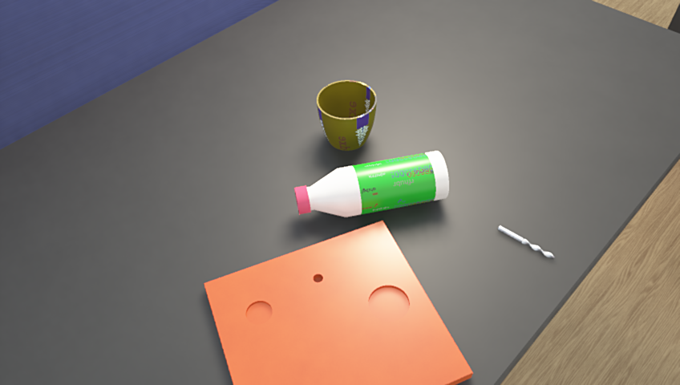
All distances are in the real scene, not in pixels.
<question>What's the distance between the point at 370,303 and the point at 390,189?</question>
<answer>12.5 cm</answer>
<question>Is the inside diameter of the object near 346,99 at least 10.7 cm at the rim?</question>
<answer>no</answer>
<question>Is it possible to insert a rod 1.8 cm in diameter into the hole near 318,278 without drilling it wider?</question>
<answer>no</answer>
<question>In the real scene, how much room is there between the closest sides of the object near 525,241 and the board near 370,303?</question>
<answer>11.3 cm</answer>
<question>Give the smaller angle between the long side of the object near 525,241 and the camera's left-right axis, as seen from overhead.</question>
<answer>39 degrees</answer>
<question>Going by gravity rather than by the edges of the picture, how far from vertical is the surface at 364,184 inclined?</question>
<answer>60 degrees</answer>
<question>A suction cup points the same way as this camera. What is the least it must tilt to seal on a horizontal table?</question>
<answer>41 degrees</answer>
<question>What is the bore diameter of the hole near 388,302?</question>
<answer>4.1 cm</answer>
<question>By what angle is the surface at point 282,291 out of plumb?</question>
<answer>90 degrees</answer>
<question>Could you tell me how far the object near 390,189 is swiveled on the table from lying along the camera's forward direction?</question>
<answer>80 degrees</answer>
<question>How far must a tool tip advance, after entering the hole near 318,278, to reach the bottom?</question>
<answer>0.7 cm</answer>
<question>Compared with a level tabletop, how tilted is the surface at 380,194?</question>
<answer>60 degrees</answer>
